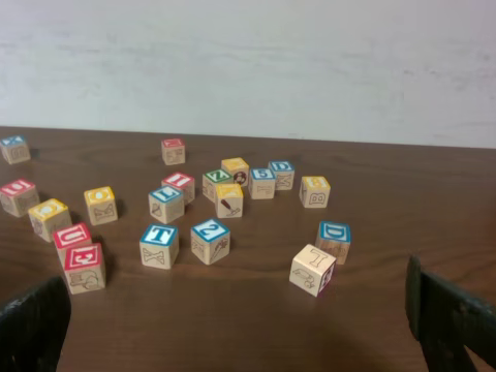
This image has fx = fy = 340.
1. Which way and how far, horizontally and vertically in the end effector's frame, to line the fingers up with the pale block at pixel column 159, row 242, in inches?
2.9 inches to the left and 4.3 inches down
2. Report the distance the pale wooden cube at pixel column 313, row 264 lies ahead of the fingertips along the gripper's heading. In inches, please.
6.9 inches
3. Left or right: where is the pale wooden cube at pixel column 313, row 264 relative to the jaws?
Right
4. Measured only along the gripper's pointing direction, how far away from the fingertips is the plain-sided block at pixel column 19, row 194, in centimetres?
26.5 centimetres
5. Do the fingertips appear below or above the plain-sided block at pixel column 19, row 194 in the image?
Below
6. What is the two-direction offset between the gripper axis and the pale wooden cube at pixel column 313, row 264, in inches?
2.7 inches to the right and 4.8 inches down
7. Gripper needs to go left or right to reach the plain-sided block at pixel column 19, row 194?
Left
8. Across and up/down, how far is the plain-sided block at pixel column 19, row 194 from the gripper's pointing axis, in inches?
9.7 inches to the left and 3.8 inches down
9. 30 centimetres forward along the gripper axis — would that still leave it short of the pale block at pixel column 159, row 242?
No
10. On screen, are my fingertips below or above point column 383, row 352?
Above
